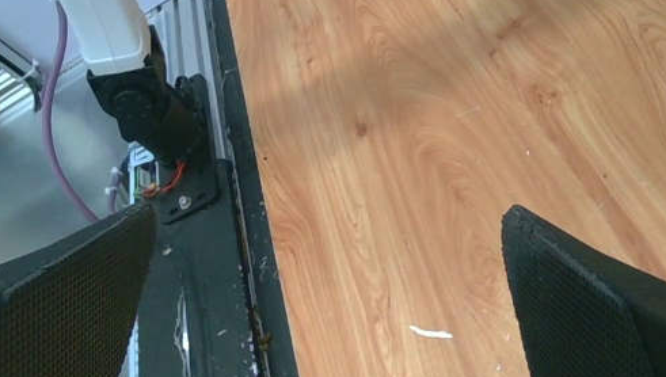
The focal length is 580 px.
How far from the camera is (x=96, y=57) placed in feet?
1.701

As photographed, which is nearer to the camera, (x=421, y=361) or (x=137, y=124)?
(x=421, y=361)

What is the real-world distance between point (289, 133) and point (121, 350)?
18.80 inches

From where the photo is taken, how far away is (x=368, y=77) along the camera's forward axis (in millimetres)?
589

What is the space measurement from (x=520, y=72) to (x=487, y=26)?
71mm

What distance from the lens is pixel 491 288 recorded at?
0.427m

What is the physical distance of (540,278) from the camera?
0.392ft

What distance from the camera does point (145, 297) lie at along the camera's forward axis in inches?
22.82

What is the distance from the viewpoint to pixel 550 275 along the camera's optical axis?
11.5 centimetres

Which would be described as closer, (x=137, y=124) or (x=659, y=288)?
(x=659, y=288)

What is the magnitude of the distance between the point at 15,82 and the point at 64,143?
0.832 ft

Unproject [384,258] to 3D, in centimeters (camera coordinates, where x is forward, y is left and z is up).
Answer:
(48.1, -4.2, -5.6)

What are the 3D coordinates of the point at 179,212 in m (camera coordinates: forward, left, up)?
(0.607, 0.157, -0.023)

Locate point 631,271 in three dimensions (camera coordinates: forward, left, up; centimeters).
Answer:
(10.0, -5.1, -1.4)

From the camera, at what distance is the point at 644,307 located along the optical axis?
0.273 ft

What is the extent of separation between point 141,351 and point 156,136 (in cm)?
20.9

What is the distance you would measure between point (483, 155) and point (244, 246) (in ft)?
0.786

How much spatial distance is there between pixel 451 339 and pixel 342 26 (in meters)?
0.374

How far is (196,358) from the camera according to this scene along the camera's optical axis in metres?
0.517

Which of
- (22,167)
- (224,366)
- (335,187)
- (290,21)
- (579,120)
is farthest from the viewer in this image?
(22,167)

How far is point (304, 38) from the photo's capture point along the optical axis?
26.28 inches

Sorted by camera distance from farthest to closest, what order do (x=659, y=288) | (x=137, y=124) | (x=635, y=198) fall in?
(x=137, y=124), (x=635, y=198), (x=659, y=288)

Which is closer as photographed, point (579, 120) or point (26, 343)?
point (26, 343)
